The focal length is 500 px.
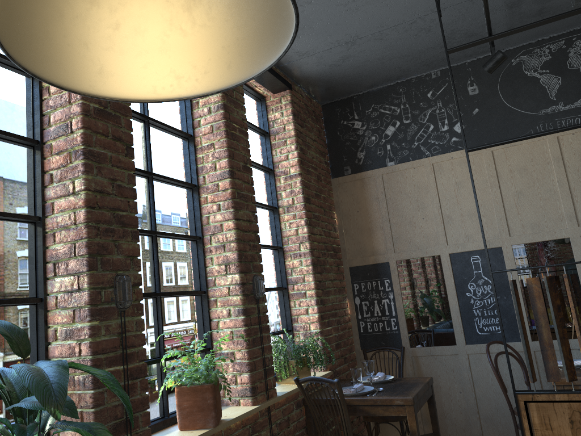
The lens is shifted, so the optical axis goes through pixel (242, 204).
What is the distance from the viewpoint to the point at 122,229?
7.17ft

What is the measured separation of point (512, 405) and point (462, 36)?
2.97 m

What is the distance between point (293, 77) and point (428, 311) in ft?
7.80

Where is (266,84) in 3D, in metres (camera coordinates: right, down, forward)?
(0.20, -1.02, 4.26)

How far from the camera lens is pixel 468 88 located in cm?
444

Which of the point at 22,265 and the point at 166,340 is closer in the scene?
the point at 22,265

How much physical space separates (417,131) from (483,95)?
61 cm

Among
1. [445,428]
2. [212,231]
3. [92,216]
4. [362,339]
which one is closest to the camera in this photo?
[92,216]

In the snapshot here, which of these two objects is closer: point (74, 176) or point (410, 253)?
point (74, 176)

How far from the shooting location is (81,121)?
2.11m

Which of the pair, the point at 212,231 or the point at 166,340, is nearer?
the point at 166,340

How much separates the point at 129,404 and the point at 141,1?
4.39 feet

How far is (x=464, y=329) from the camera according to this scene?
4.20 meters

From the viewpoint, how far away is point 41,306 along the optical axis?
2.06 m

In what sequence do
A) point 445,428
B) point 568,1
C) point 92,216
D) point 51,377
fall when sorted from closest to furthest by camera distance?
point 51,377
point 92,216
point 568,1
point 445,428

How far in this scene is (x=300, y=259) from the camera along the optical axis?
416 centimetres

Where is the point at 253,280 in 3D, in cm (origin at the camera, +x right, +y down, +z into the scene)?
(7, 47, 311)

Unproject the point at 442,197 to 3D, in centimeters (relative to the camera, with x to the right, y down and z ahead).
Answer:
(176, -7, 442)

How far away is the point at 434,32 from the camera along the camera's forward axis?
3.92 metres

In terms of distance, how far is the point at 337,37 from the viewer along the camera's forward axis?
12.6 ft

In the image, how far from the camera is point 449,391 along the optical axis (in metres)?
4.20

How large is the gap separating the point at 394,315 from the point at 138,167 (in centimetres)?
284

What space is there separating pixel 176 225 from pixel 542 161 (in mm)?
3067
